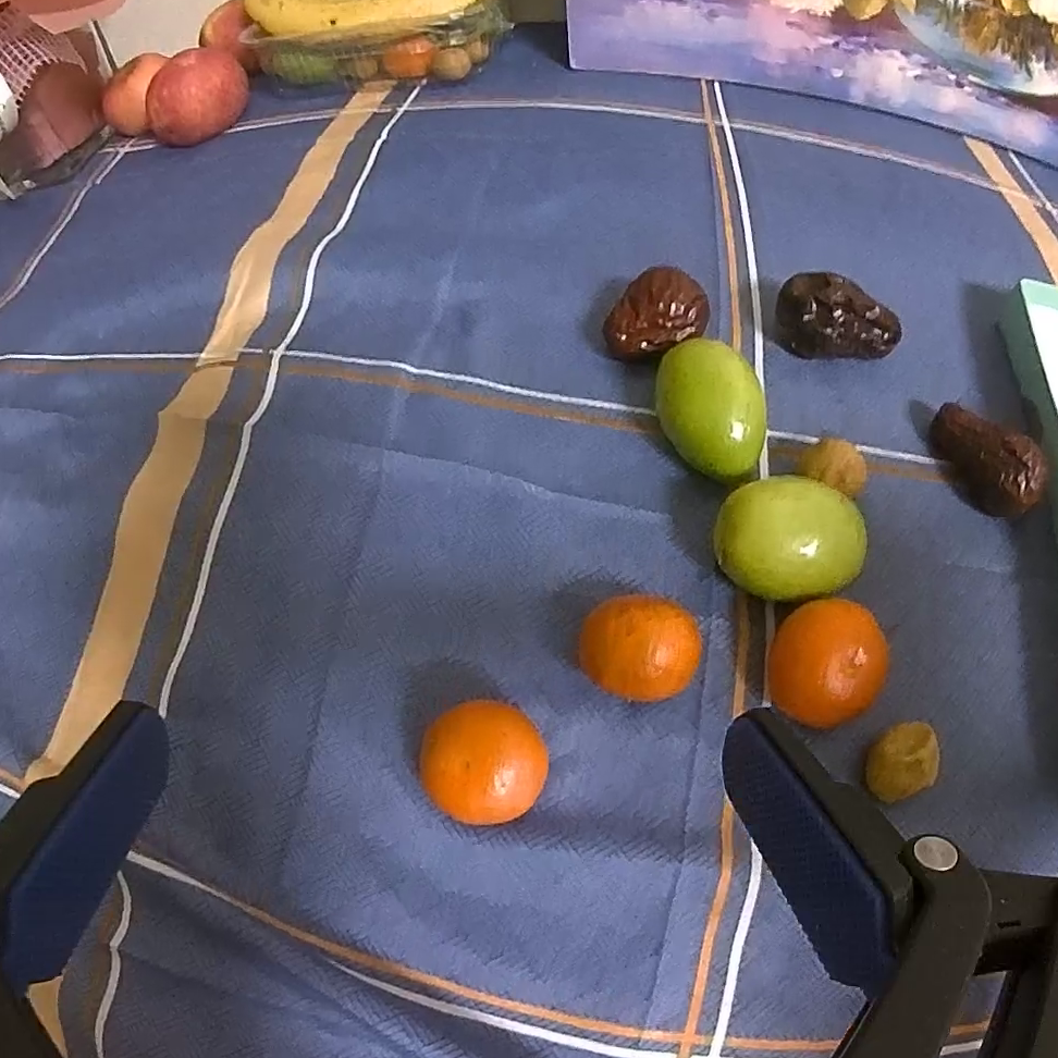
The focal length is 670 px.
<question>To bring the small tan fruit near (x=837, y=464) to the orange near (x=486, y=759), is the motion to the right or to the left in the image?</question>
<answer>Left</answer>
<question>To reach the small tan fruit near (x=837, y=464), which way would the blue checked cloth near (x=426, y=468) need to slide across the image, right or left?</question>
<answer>Right</answer>
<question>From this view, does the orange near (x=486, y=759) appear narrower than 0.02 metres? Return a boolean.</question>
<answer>False</answer>
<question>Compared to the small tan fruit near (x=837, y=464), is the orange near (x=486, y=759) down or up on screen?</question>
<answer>Down</answer>
